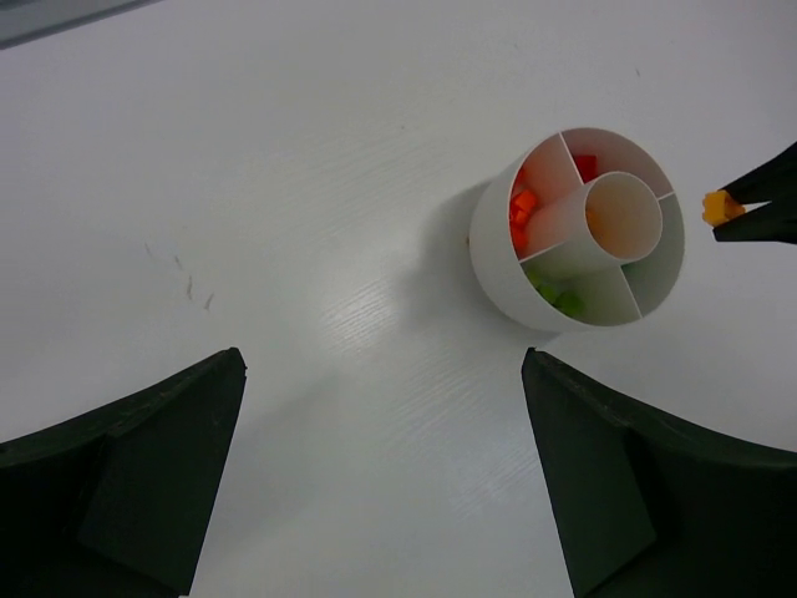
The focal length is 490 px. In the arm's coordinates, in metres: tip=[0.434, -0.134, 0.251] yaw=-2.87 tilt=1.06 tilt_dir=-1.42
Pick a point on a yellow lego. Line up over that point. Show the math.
Yellow lego: pixel (720, 208)
Spot straight below the gripper: (325, 377)
Error right in the image ≈ 0.194 m
Error up in the image ≈ 0.085 m
Image right, in the arm's axes = (cos(yaw), sin(yaw)) = (cos(-2.87), sin(-2.87)) = (-0.963, -0.268)
Image up, in the arm's axes = (-sin(yaw), cos(yaw)) = (0.268, -0.963)
Move = error right · image right + error up · image up = 0.194 · (-0.963, -0.268) + 0.085 · (0.268, -0.963) = (-0.164, -0.134) m
Target = tip + move = (0.434, -0.134) + (-0.164, -0.134) = (0.270, -0.268) m
Length of the move = √((-0.164)² + (-0.134)²) = 0.212 m
Lined up before the move (within 0.02 m)? 0.212 ≥ 0.02, so no
